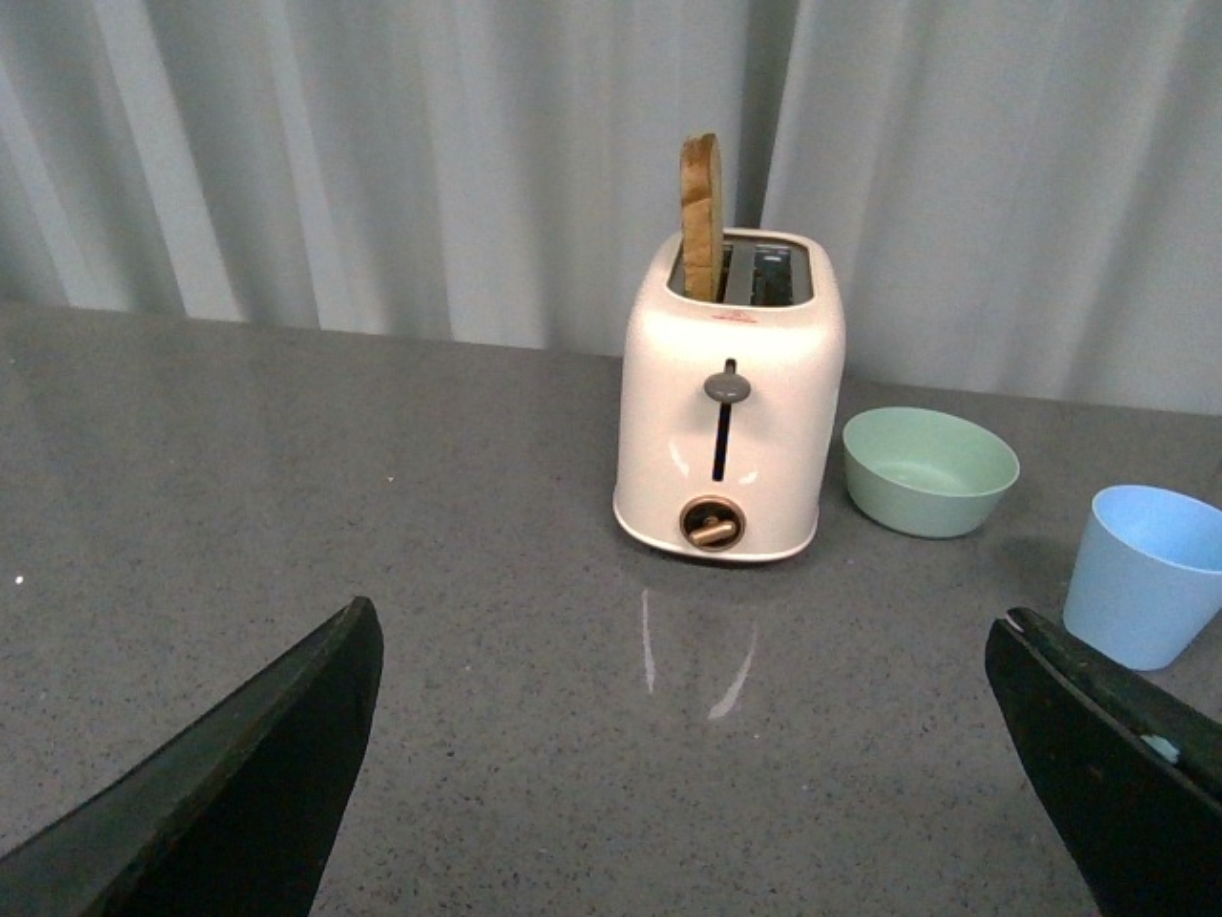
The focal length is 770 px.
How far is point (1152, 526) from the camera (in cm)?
43.6
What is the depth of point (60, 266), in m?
0.799
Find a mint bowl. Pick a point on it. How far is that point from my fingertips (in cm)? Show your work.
Where the fingertips would meet: pixel (677, 630), depth ≈ 10.2 cm
Mint bowl: pixel (927, 470), depth ≈ 59.3 cm
Forward = object depth - fingertip depth = 59.3 - 10.2 = 49.1 cm
Right of the fingertips ≈ 23.8 cm
Down from the fingertips ≈ -2.0 cm
Straight-line distance = sqrt(forward^2 + right^2 + down^2) = sqrt(49.1^2 + 23.8^2 + (-2.0)^2) = 54.6 cm
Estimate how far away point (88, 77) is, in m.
0.721
